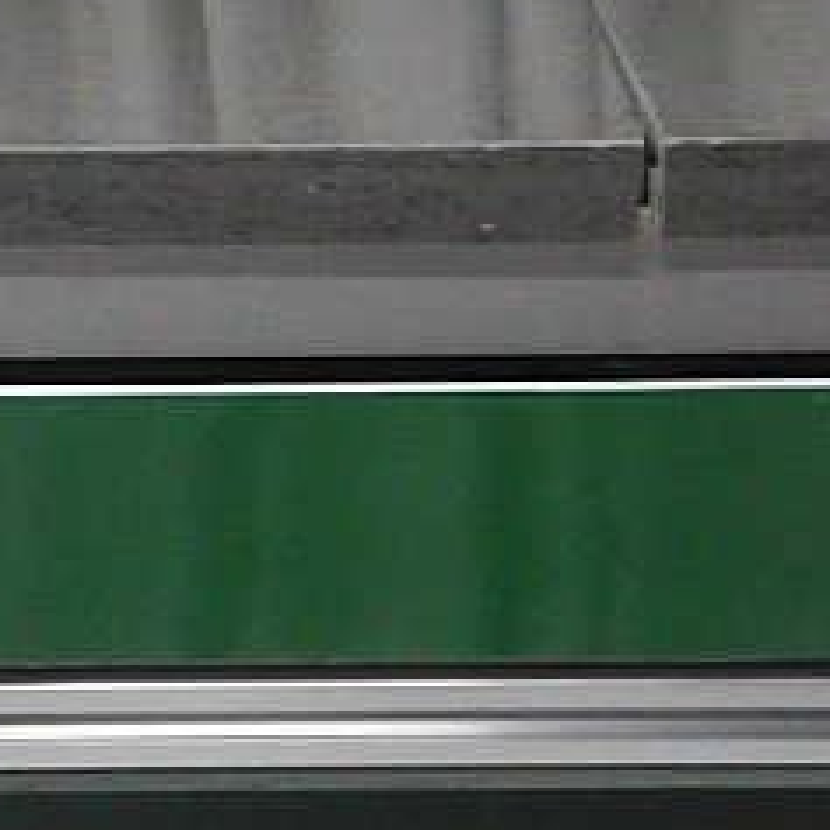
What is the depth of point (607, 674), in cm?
34.0
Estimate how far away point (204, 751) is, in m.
0.351
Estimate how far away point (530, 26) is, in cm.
123.8
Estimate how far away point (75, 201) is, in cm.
65.3
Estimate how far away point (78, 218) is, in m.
0.657
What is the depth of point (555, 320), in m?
0.686
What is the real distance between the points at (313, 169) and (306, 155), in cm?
0.6
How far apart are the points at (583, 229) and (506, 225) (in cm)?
3.0
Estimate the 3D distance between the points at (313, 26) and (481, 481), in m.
0.970
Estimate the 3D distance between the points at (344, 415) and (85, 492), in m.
0.076
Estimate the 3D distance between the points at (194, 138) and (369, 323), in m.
0.102
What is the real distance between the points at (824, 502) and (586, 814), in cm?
9.2
